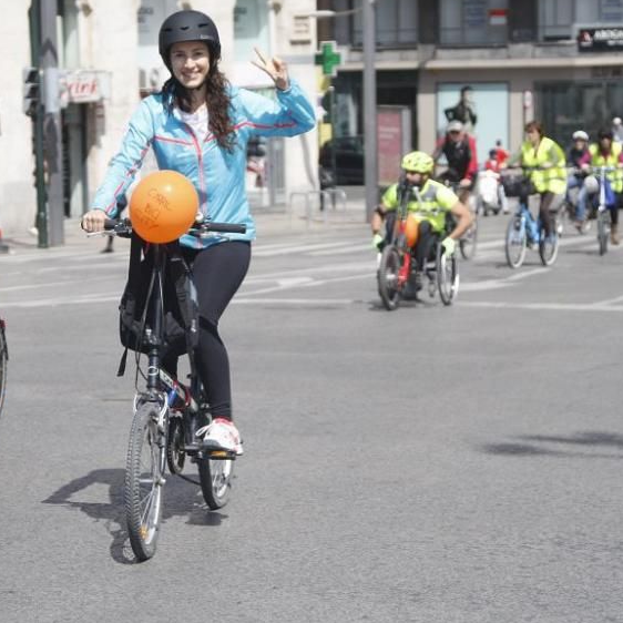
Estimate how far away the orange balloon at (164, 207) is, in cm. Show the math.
Opposite edges: (163, 170), (163, 244)
Real size ~ 26.5 cm
Size in the image = 244 - 170 = 74 px
Focal length ~ 1740 px
Distance from the camera = focal length * real size / size in the image = 1740 * 26.5 / 74 = 623.1 cm
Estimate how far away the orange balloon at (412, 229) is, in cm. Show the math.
Opposite edges: (413, 215), (410, 247)
Real size ~ 29.7 cm
Size in the image = sqrt((413 - 410)**2 + (247 - 215)**2) = 32 px
Distance from the camera = focal length * real size / size in the image = 1740 * 29.7 / 32 = 1614.9 cm
